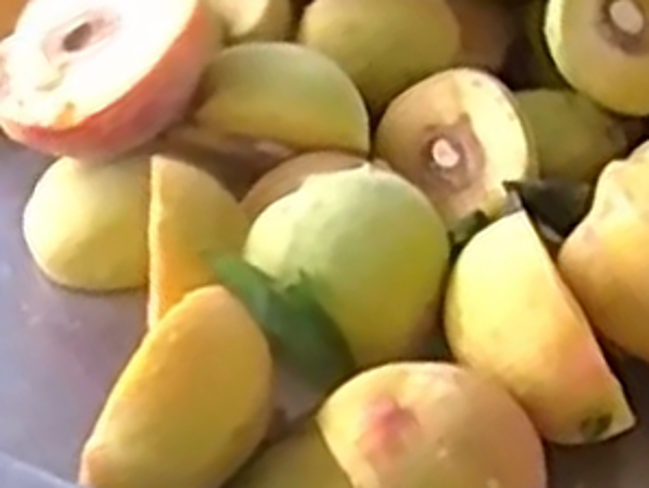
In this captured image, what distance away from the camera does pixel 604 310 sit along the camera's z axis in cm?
44.3

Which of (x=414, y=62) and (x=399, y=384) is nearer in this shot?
(x=399, y=384)

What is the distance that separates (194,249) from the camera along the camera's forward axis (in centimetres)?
42.8

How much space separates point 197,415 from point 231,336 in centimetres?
2.3

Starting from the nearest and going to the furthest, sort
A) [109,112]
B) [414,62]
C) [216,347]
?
[216,347] → [109,112] → [414,62]

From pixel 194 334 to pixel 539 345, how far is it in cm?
9.1

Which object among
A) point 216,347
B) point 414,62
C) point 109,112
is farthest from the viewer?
point 414,62

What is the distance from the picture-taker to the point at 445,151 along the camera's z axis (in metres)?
0.497

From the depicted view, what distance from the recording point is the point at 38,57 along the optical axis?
1.559 feet

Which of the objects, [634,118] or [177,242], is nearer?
[177,242]

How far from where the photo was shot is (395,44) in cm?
50.9

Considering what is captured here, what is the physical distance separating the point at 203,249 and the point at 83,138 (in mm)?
59

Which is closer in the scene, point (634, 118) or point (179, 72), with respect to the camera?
point (179, 72)

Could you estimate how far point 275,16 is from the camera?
52.4 centimetres

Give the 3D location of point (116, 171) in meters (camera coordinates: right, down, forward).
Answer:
(-0.066, -0.023, 0.486)

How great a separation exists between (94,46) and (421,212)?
0.118 metres

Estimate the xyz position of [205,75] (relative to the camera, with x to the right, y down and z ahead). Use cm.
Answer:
(-3.8, -5.3, 48.4)

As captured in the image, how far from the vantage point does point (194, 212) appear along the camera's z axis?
0.434 m

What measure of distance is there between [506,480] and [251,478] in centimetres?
7.1

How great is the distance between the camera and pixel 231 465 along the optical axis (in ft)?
1.319

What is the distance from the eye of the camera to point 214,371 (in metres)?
0.393

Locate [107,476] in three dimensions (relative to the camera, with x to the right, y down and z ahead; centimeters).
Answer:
(-5.4, 5.7, 38.6)

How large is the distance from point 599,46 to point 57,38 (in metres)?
0.181
